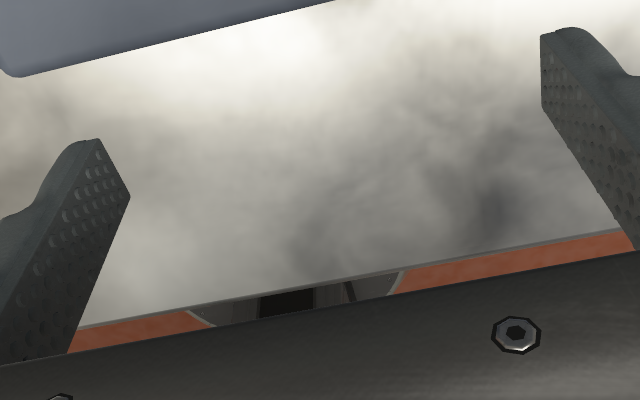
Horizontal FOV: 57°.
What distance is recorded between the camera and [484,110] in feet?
0.73

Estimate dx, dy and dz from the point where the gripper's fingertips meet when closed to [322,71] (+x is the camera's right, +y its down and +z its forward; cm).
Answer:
(0.2, -2.6, 6.2)

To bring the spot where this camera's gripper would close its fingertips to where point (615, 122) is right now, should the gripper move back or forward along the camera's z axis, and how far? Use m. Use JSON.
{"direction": "back", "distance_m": 0.047}

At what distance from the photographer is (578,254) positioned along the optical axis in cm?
143.5

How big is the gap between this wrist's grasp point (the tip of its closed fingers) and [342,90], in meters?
0.07

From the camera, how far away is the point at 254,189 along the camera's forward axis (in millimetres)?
244

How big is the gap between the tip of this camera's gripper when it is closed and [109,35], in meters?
0.06

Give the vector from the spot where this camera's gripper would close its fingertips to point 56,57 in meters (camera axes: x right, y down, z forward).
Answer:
(-0.068, -0.017, 0.003)

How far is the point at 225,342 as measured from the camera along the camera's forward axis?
0.07 m

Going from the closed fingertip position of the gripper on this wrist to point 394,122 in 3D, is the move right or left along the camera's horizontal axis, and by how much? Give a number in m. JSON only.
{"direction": "right", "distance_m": 0.029}

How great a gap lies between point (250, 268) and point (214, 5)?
14.8 cm

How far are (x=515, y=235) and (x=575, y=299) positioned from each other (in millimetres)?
210

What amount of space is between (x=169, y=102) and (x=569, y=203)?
6.64 inches

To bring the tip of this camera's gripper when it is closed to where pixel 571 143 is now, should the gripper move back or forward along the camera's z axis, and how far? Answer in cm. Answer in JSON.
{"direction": "back", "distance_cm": 2.2}

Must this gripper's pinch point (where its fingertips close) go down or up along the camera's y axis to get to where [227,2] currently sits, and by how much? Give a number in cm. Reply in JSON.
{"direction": "up", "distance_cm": 2.9}

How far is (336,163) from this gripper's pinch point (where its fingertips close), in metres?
0.09

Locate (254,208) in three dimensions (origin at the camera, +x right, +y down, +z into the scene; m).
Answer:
(-0.028, 0.004, 0.250)

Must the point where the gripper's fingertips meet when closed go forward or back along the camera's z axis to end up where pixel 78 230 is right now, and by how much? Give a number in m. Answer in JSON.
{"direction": "back", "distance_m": 0.018}

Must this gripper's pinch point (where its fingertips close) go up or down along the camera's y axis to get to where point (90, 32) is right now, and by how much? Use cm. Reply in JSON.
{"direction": "up", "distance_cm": 2.2}

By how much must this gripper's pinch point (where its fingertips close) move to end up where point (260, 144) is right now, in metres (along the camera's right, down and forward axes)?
(-0.023, -0.002, 0.080)
